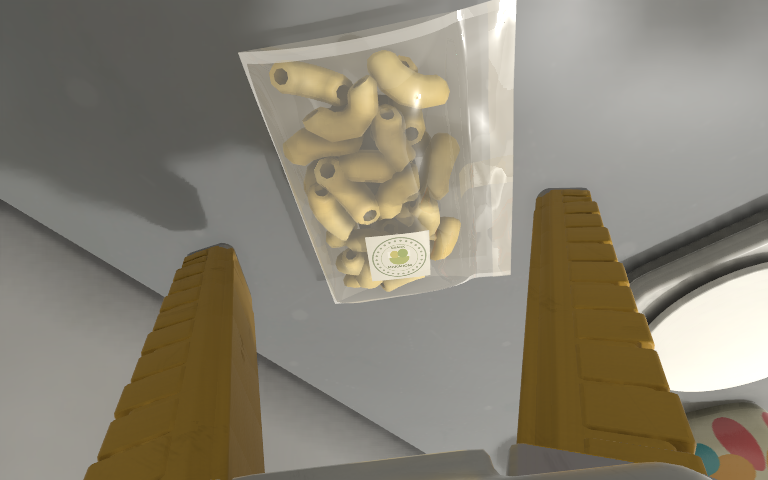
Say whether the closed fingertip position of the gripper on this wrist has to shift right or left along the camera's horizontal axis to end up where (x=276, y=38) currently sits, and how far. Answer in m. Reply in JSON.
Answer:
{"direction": "left", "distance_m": 0.043}

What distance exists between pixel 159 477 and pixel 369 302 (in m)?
0.20

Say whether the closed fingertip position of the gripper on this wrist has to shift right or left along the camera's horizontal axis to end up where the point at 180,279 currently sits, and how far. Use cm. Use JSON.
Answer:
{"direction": "left", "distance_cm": 7.1}

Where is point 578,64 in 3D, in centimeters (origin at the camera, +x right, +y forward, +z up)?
(8.2, 16.9, 7.4)

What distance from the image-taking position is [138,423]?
77 mm

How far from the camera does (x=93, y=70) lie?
165 millimetres

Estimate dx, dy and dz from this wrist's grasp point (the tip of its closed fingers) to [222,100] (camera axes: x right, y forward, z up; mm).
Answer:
(-71, 6, 63)

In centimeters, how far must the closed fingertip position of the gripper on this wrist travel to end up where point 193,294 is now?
7.5

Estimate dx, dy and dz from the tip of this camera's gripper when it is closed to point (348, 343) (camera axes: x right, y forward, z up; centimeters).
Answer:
(-2.6, 11.6, -7.0)

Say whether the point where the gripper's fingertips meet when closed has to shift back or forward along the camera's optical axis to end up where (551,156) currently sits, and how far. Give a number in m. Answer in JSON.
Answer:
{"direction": "forward", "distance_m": 0.028}

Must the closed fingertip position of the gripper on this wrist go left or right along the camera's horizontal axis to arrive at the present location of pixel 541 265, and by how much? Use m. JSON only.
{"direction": "right", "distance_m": 0.042}

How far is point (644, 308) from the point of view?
0.23 meters

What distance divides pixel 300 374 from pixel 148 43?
0.23 m

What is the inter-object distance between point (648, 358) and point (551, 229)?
2.30 inches

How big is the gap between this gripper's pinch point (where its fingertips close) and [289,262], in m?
0.09

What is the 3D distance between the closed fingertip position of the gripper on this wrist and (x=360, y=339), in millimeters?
133

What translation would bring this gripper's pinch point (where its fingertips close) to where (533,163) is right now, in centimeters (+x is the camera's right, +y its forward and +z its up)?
(7.3, 3.0, 4.1)

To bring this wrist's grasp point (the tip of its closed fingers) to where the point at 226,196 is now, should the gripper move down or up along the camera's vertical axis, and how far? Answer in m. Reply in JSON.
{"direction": "up", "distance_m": 0.025}

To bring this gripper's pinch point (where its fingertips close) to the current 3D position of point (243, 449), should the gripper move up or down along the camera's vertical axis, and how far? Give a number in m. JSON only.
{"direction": "down", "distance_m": 0.040}

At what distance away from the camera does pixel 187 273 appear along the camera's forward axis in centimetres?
14.0
